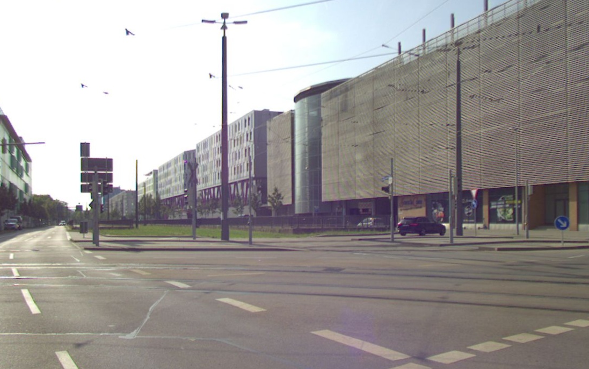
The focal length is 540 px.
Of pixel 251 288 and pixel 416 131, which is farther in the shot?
pixel 416 131

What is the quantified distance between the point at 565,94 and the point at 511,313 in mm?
51446

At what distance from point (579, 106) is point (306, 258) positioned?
43057 mm

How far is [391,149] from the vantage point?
77.9 m

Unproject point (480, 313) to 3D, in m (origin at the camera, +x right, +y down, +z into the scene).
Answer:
(2.53, 1.74, 7.68)

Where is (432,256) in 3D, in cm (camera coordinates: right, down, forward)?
(480, 251, 1959)

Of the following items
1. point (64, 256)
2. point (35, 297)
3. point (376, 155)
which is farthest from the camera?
point (376, 155)

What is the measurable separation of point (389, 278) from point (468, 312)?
15.2 feet

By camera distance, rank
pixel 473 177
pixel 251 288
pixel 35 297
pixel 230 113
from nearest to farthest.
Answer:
pixel 35 297
pixel 251 288
pixel 230 113
pixel 473 177

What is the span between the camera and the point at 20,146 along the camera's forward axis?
29.2 meters

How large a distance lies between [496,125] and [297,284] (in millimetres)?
55125

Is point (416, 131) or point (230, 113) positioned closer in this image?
point (230, 113)

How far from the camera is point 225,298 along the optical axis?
9211 millimetres

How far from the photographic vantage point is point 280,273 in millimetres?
13209

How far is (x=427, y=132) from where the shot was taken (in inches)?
2806

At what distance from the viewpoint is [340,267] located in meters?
15.3

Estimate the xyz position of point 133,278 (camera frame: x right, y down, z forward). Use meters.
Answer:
(-3.77, 2.14, 12.13)

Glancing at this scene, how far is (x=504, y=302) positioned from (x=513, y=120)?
54.2 metres

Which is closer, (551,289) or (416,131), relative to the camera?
(551,289)

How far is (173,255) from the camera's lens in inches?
796

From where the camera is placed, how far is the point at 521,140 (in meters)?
57.6

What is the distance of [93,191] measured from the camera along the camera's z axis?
26.9 meters

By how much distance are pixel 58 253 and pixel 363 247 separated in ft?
46.2
